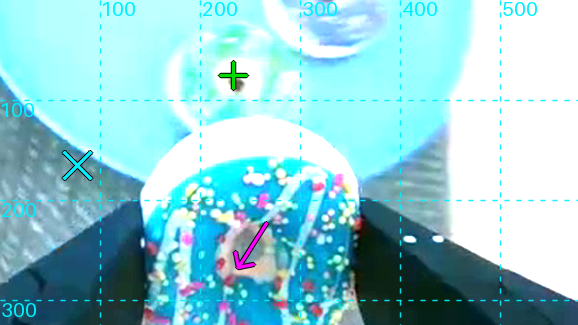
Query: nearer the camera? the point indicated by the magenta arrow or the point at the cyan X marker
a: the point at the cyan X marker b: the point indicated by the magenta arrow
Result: b
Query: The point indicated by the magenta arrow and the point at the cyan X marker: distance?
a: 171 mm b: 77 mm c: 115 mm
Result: c
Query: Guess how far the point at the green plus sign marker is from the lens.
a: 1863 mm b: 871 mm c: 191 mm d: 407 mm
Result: c
